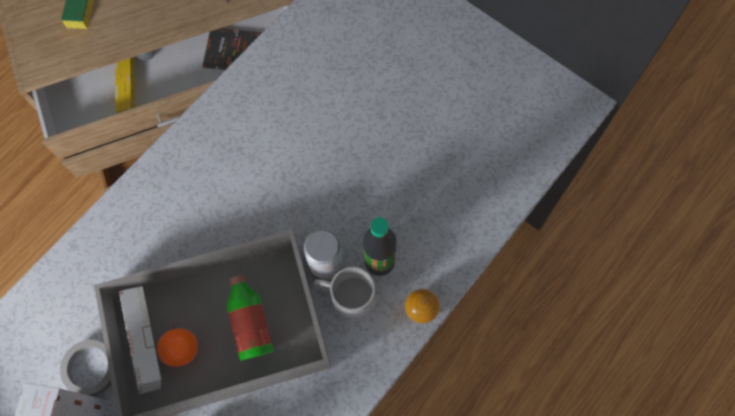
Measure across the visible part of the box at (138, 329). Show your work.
Actual span ≈ 18.8 cm
Edges: (130, 288), (150, 391)
Apparent span = sqrt((150 - 130)^2 + (391 - 288)^2) = 105 px
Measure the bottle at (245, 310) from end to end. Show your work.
Actual span ≈ 14.9 cm
Edges: (237, 277), (257, 356)
Apparent span = sqrt((257 - 237)^2 + (356 - 277)^2) = 81 px
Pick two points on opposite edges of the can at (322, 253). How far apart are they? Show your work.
Actual span ≈ 6.2 cm
Edges: (307, 259), (340, 248)
Apparent span = sqrt((340 - 307)^2 + (259 - 248)^2) = 35 px
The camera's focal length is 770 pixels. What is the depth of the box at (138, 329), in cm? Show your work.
Distance from the camera = focal length * actual span / apparent span = 770 * 18.8 / 105 = 137.9 cm
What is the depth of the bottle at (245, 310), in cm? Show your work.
Distance from the camera = focal length * actual span / apparent span = 770 * 14.9 / 81 = 141.6 cm
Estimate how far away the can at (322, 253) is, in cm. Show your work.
Distance from the camera = focal length * actual span / apparent span = 770 * 6.2 / 35 = 136.4 cm
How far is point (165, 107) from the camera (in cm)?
198.4
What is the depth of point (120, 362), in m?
1.424
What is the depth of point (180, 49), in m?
2.119
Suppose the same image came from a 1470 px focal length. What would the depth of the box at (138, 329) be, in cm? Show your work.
Distance from the camera = focal length * actual span / apparent span = 1470 * 18.8 / 105 = 263.2 cm
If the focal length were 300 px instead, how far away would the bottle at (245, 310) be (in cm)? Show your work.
Distance from the camera = focal length * actual span / apparent span = 300 * 14.9 / 81 = 55.2 cm
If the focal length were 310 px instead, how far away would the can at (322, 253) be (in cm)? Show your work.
Distance from the camera = focal length * actual span / apparent span = 310 * 6.2 / 35 = 54.9 cm
